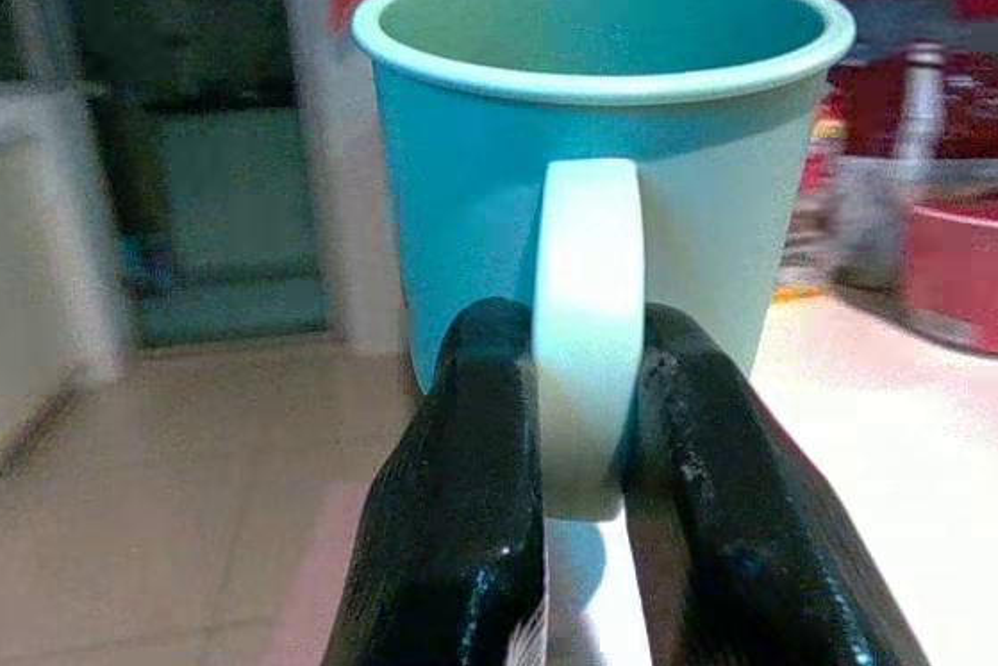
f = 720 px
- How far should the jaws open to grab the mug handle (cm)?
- ~1 centimeter
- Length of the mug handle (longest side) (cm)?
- ~5 centimeters
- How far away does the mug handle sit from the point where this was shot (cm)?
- ~8 centimeters
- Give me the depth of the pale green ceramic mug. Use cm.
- ~9 centimeters
